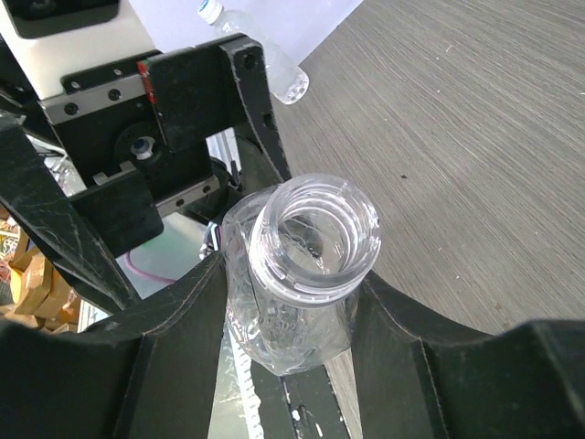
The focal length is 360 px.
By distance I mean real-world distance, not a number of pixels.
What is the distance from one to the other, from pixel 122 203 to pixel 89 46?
0.250 feet

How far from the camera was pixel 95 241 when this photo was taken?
0.157m

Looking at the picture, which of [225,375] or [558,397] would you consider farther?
[225,375]

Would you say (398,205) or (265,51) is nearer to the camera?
(398,205)

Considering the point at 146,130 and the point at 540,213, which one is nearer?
the point at 146,130

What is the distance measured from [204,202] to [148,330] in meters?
0.179

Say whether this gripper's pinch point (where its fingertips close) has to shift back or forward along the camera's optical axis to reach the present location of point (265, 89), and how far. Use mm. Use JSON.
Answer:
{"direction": "forward", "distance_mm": 43}

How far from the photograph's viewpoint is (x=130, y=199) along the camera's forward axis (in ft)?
0.631

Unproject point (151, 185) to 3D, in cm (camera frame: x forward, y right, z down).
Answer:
(20.9, -8.4, -2.0)

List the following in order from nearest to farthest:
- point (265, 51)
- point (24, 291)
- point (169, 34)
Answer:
point (265, 51) < point (169, 34) < point (24, 291)

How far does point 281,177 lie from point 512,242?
24.7 centimetres

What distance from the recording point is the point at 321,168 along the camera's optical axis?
52.3cm

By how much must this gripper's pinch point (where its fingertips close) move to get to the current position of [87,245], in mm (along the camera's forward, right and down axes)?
(6, -87, -6)

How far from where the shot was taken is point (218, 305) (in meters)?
0.120

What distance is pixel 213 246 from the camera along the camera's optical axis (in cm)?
61.4

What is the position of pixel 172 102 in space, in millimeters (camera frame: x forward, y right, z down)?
(181, -62, -59)

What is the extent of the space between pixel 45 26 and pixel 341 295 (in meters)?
0.163

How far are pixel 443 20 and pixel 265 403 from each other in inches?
21.67

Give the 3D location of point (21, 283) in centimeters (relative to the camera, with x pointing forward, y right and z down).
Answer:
(232.4, -178.9, 42.6)

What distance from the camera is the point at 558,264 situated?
297mm

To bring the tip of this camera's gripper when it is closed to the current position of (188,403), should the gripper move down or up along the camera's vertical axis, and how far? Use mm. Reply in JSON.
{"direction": "down", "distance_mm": 25}

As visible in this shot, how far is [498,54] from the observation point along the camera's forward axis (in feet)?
1.350

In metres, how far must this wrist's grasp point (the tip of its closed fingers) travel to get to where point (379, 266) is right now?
0.273

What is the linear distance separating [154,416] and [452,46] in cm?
52.5

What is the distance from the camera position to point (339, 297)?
0.402 ft

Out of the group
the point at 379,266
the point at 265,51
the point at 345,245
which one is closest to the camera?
the point at 345,245

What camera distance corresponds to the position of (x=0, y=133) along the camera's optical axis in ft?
0.434
